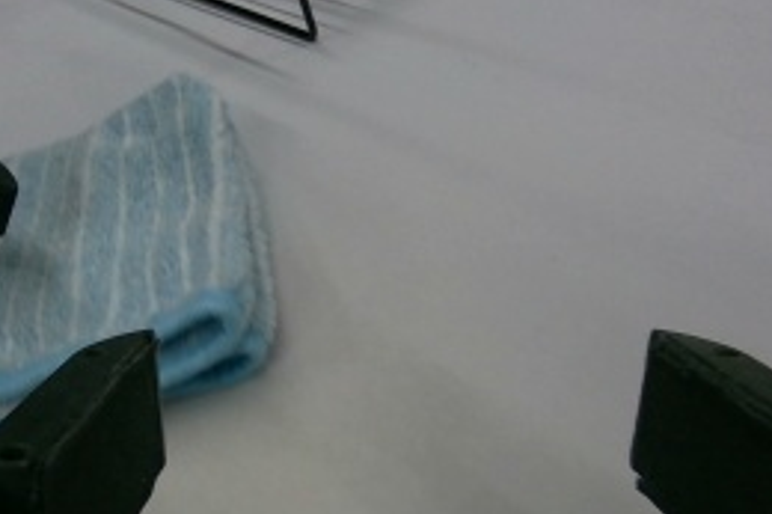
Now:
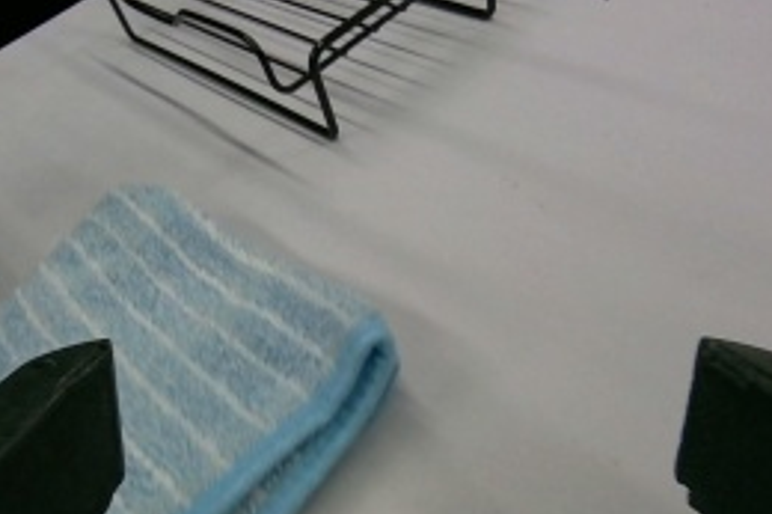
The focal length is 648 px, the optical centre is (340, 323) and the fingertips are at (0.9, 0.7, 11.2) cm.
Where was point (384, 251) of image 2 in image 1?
[356, 120]
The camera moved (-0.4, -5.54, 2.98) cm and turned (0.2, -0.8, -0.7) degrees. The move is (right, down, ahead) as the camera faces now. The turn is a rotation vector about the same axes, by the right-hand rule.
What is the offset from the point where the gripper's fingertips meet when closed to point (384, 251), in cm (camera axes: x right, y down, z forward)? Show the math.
Match in image 1: (356, 120)
Lens distortion: small
Without the rotation = (356, 120) rotated by (-0.2, 0.8, 0.7) degrees = (367, 123)
Disparity in y = 123 - 251 = -128 px
Pixels from centre = 123 - 323 = -200 px
Depth = (focal length * move down - pixels from centre * move ahead) / disparity = (648 * (-5.54) - (-200) * 2.98) / (-128) = (-3589.92 - (-596)) / (-128) = -2993.92 / (-128) = 23.4 cm
Right of the camera = (x - centre x) * depth / focal length = (384 - 340) * 23.4 / 648 = 1.6 cm
Down from the camera = (y - centre y) * depth / focal length = (251 - 323) * 23.4 / 648 = -2.6 cm
From the fingertips = (right, down, depth) - fingertips = (1.6, -2.6, 23.4) - (0.9, 0.7, 11.2) = (0.7, -3.3, 12.2) cm
Between the fingers? no
